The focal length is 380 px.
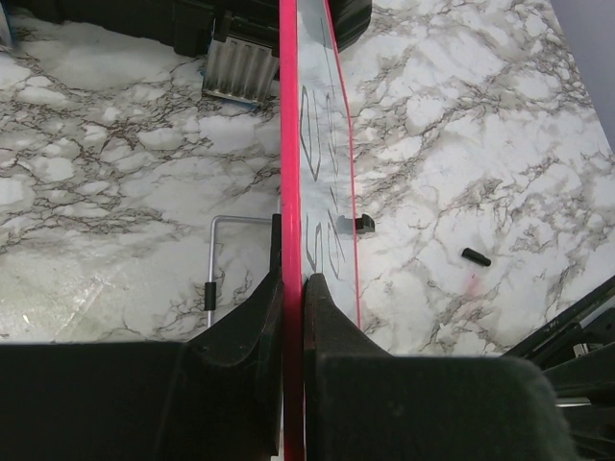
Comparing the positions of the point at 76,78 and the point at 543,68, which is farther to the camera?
the point at 543,68

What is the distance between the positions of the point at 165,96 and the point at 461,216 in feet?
1.25

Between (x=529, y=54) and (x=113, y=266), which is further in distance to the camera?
(x=529, y=54)

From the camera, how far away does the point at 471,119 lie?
0.53m

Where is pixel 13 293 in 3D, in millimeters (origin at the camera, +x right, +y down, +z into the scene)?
(-235, 46, 295)

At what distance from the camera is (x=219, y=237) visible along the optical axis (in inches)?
14.35

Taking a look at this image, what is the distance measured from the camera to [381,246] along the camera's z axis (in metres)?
0.43

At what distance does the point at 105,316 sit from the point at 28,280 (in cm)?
6.4

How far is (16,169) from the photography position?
0.31 meters

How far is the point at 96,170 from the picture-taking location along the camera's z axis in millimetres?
333

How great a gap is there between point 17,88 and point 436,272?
46.2 cm

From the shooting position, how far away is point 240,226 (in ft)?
1.23

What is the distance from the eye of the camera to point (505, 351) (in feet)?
1.57

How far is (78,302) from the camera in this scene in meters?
0.31

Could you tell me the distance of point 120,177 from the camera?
340 millimetres

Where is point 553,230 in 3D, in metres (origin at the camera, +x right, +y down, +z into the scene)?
(0.363, -0.006, 0.557)

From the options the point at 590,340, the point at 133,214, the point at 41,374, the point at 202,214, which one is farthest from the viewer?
the point at 590,340

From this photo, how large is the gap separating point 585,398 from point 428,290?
0.23m

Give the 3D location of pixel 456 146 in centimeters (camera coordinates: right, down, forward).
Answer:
(20.0, -12.1, 51.0)

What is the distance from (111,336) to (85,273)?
0.191ft

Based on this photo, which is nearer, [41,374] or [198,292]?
[41,374]

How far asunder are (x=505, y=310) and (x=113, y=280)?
464 millimetres

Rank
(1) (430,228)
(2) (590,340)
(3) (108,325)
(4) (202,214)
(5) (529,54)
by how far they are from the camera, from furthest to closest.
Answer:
(5) (529,54) → (2) (590,340) → (1) (430,228) → (4) (202,214) → (3) (108,325)
